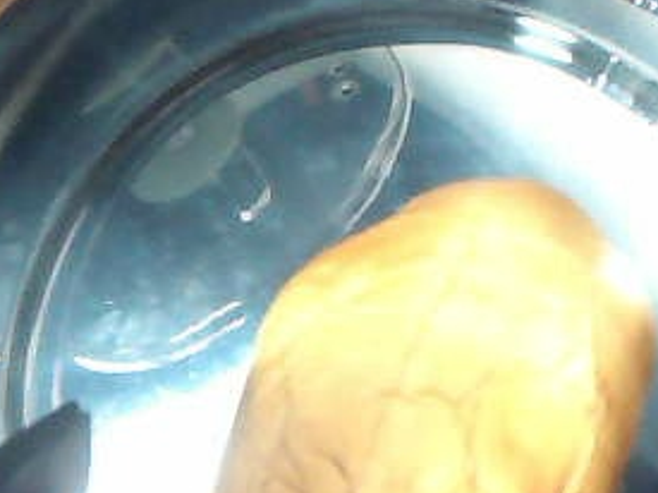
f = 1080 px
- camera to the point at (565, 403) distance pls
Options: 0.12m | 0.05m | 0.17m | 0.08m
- 0.12m
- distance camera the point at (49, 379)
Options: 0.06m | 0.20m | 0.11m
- 0.20m
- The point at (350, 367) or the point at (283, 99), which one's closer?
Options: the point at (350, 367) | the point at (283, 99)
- the point at (350, 367)
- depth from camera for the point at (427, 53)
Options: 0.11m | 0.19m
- 0.19m
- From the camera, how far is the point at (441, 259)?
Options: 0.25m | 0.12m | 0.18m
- 0.12m
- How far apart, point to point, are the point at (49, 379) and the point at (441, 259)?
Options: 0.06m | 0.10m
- 0.10m
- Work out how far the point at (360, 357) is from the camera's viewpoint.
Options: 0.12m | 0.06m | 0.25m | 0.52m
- 0.12m
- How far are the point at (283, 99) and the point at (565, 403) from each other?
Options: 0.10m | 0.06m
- 0.10m
